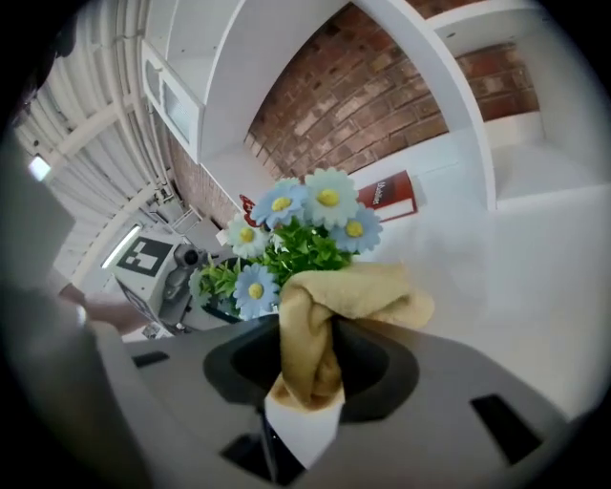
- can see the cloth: Yes
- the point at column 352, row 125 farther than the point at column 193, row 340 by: 14.0 in
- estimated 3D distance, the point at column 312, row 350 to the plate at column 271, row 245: No plate visible
